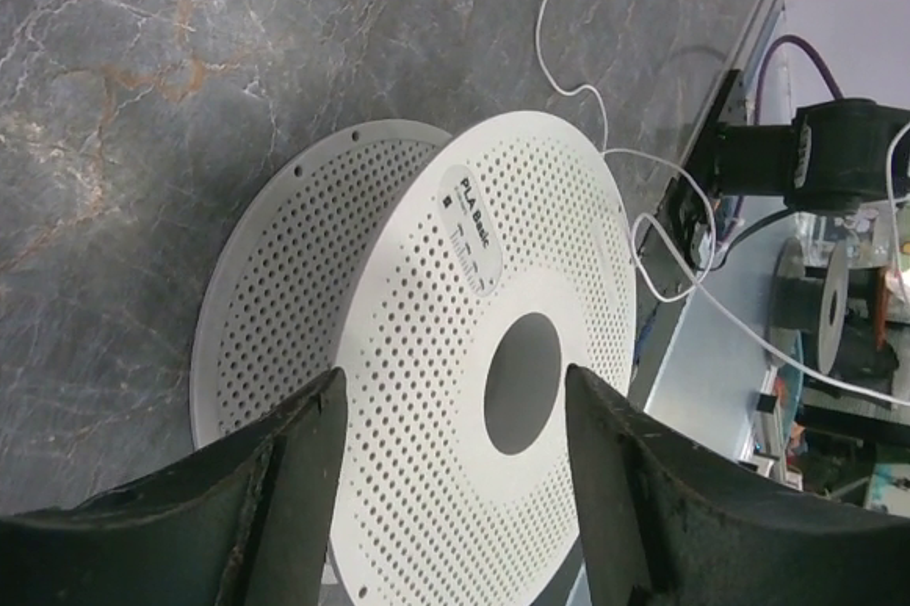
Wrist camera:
Query: Q: how far are the fingertips from the white perforated spool seen at (450, 533)? Use a full sentence.
Result: Measured at the fingertips, my distance to the white perforated spool seen at (450, 533) is 0.077 metres.
